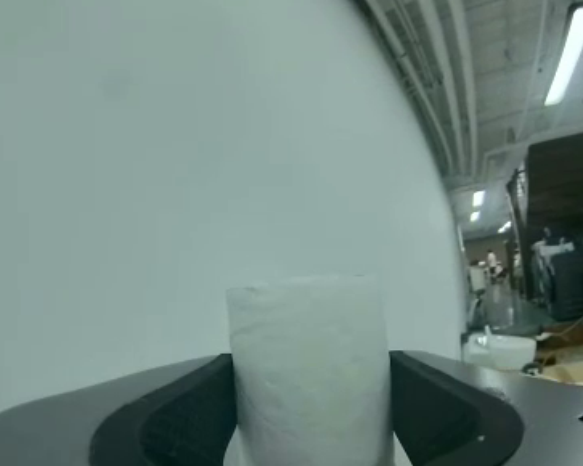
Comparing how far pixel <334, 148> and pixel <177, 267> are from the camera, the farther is pixel <334, 148>.
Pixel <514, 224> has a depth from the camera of 387 cm.
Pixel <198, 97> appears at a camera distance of 18 cm.
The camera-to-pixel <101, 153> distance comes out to 12 cm.
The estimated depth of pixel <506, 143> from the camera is 271 cm.
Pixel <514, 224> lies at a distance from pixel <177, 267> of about 596 cm.
